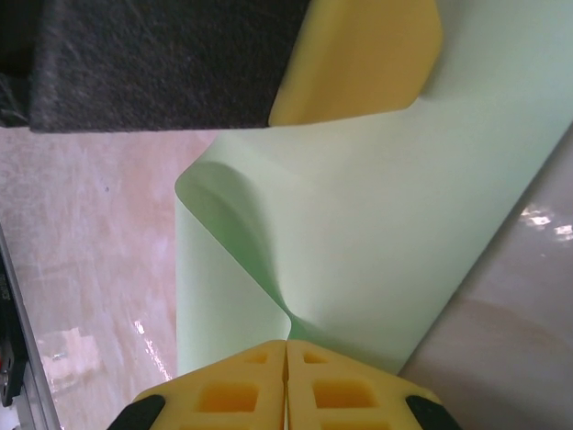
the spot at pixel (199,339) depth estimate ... 137 millimetres
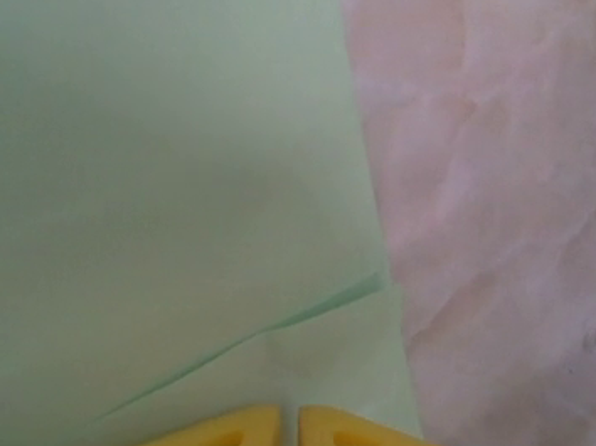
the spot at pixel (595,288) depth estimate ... 137 millimetres
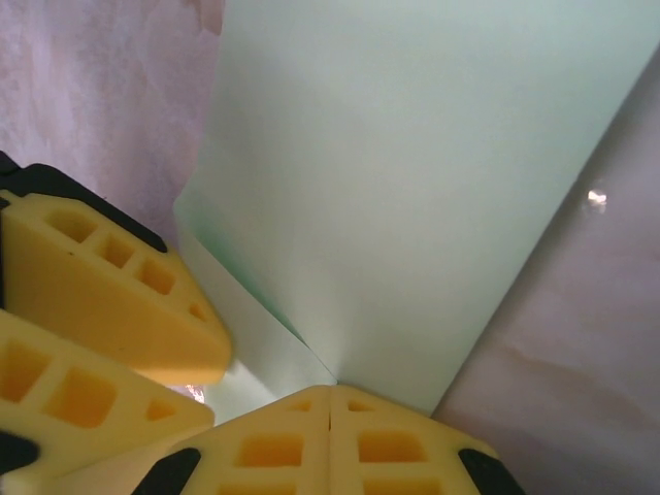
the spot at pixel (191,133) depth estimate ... 124 millimetres
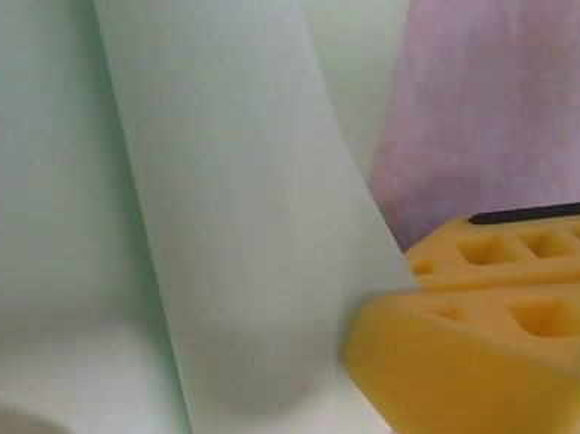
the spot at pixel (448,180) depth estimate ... 156 millimetres
